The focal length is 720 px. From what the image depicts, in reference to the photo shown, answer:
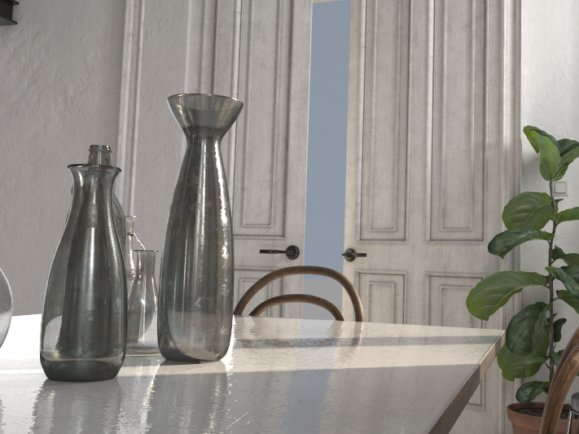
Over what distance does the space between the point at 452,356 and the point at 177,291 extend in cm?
47

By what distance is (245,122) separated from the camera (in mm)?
4265

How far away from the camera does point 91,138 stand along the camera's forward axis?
180 inches

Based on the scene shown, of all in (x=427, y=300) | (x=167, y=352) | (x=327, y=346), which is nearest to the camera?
(x=167, y=352)

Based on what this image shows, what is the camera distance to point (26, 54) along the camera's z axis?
479 centimetres

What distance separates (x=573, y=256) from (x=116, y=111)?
2.82 meters

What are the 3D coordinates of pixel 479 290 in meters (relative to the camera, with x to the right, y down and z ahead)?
(0.92, 0.35, 3.46)

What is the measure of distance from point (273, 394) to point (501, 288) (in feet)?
9.26

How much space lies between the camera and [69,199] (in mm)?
4593

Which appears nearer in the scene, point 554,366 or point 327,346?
point 327,346

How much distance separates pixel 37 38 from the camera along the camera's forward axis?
15.7ft

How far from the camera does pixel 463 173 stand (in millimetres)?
3887

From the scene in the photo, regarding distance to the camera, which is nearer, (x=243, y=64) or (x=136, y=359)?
(x=136, y=359)

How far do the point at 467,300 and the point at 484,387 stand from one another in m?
0.53

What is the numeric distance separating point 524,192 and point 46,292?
9.59 ft

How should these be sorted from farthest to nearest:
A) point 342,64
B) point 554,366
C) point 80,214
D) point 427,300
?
point 342,64 > point 427,300 > point 554,366 > point 80,214

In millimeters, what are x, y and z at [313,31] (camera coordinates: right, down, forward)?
(1483, -11249, 43417)

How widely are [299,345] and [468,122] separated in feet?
9.43

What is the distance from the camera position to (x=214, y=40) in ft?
14.3

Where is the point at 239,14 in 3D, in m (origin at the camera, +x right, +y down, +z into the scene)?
(-0.30, -1.22, 4.32)

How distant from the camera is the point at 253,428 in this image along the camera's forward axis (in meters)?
0.64

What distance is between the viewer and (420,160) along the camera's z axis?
13.3ft
